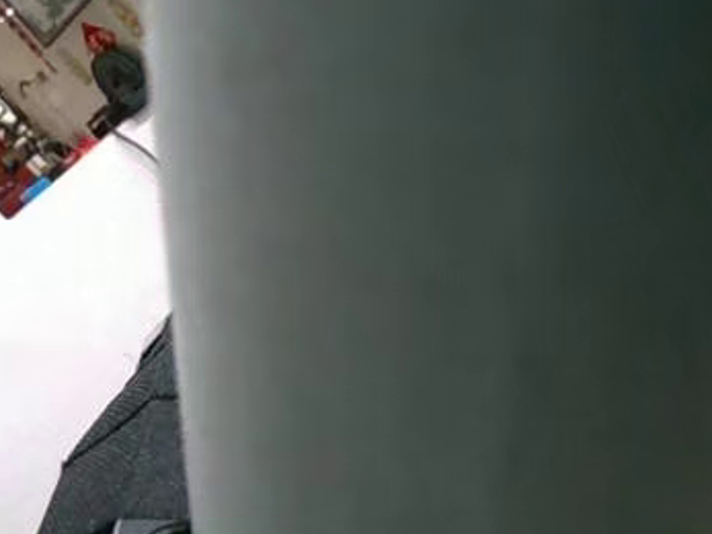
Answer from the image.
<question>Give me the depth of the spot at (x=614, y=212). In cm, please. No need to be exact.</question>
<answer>5 centimeters, roughly.</answer>
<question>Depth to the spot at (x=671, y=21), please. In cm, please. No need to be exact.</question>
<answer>Looks like 4 centimeters.</answer>
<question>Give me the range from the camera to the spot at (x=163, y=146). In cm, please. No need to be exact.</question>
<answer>The spot at (x=163, y=146) sits about 6 centimeters away.</answer>
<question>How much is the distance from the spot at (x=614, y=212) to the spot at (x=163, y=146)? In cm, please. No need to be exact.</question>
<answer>Looks like 3 centimeters.</answer>
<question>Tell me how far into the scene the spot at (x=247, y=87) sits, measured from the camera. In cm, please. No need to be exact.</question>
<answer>5 centimeters from the camera.</answer>
